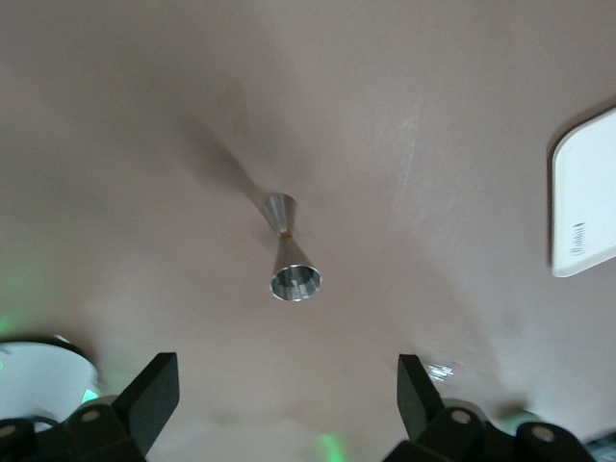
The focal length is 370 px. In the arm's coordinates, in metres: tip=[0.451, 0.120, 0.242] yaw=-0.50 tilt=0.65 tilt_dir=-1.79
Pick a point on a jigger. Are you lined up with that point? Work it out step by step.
Jigger: at (289, 263)
Going straight down, the gripper lands at: (242, 132)
Offset right in the picture ≈ 0.023 m
Offset up in the picture ≈ -0.079 m
Picture right, in the arm's axes = (cos(yaw), sin(yaw)) = (cos(-0.50), sin(-0.50)) = (0.878, -0.479)
Picture up, in the arm's axes = (-sin(yaw), cos(yaw)) = (0.479, 0.878)
Move = offset right * picture right + offset up * picture up = 0.023 * (0.878, -0.479) + (-0.079) * (0.479, 0.878) = (-0.018, -0.080) m
Goal = tip + move = (0.451, 0.120) + (-0.018, -0.080) = (0.433, 0.040) m
Length of the move = sqrt((-0.018)^2 + (-0.080)^2) = 0.082 m
Lined up (within 0.02 m)? 0.082 >= 0.02, so no
